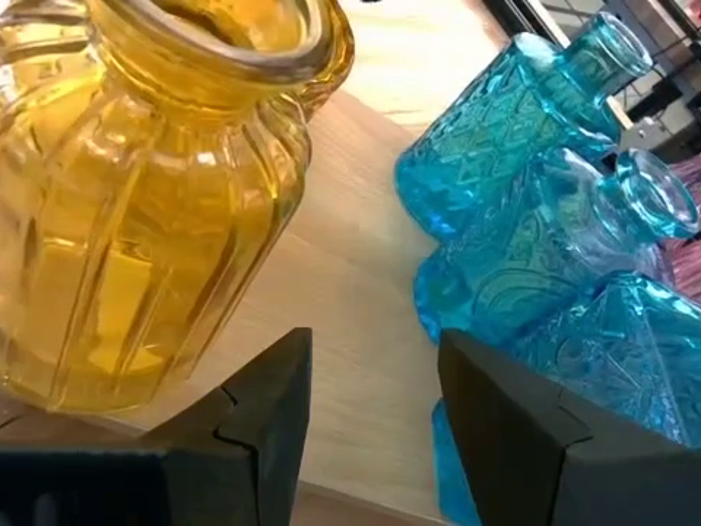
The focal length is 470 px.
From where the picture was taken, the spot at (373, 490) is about 15.9 cm away.
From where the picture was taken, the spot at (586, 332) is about 12.9 cm away.
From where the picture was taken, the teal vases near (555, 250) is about 14.8 cm away.
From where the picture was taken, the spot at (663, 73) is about 134.4 cm away.
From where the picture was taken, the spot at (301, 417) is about 8.7 cm away.
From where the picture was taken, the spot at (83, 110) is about 7.7 cm away.
